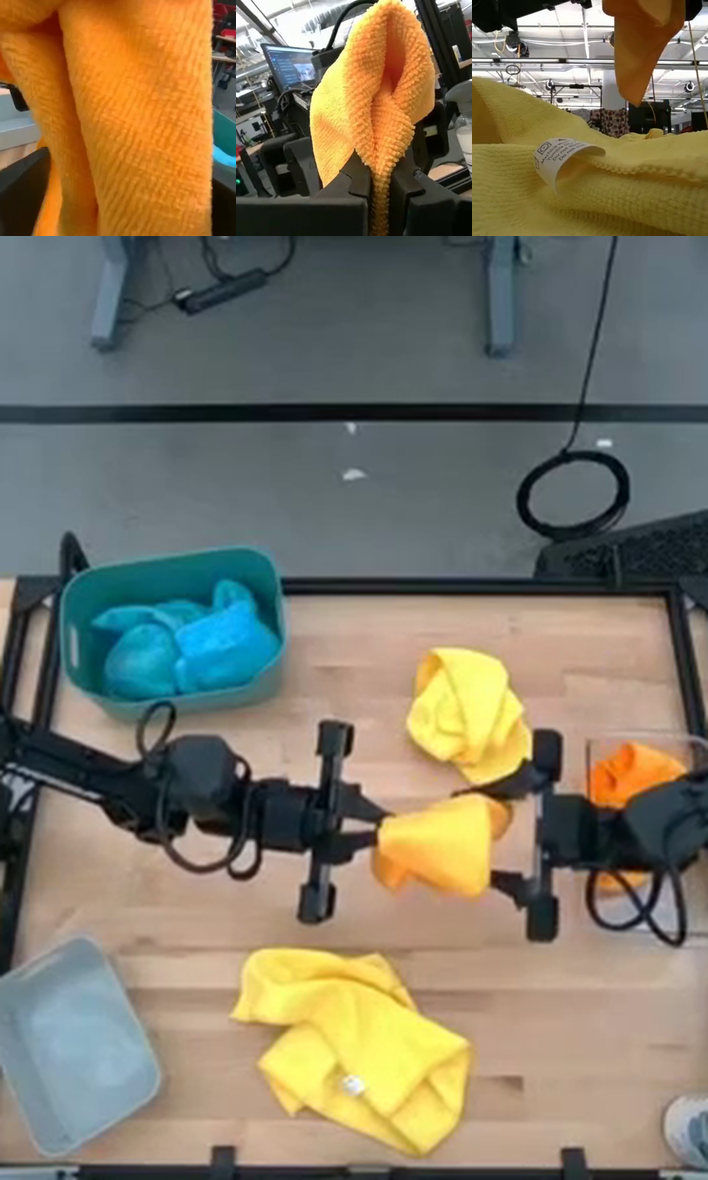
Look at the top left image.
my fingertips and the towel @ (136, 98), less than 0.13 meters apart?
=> Yes.
